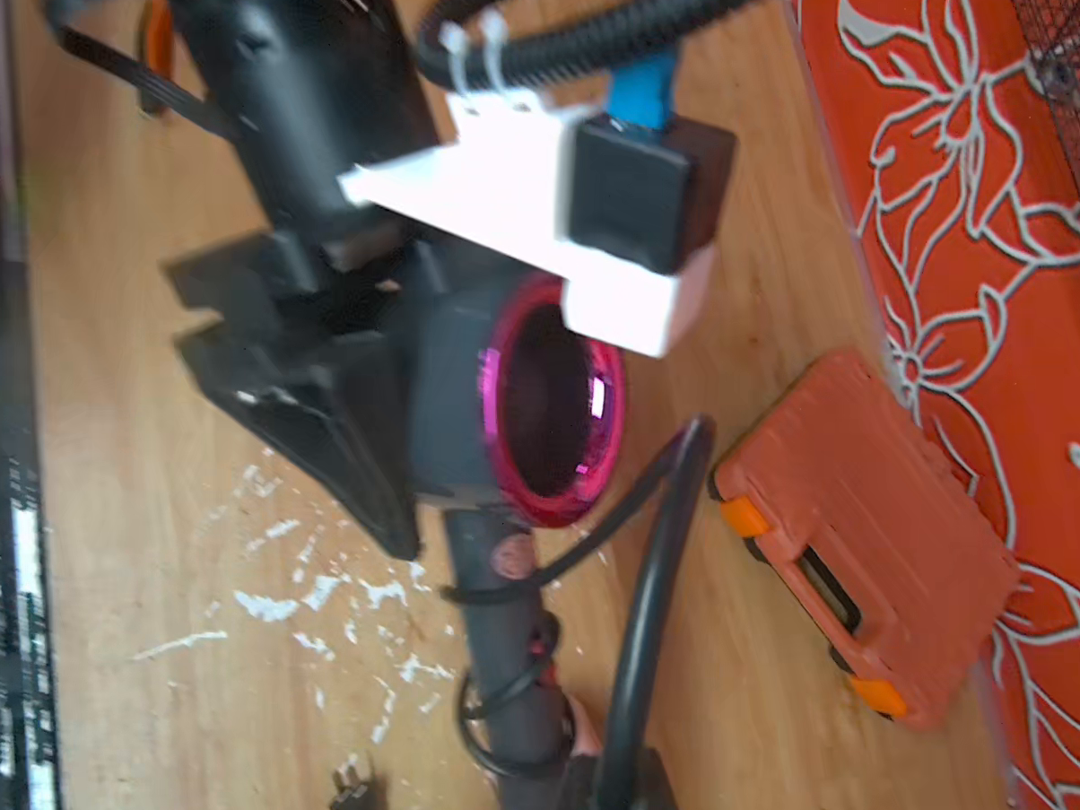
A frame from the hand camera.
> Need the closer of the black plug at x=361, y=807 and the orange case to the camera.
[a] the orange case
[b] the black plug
[b]
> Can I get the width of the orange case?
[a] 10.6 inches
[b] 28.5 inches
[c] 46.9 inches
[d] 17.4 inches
[a]
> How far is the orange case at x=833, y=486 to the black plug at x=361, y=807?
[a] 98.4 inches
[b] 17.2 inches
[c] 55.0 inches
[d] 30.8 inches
[b]
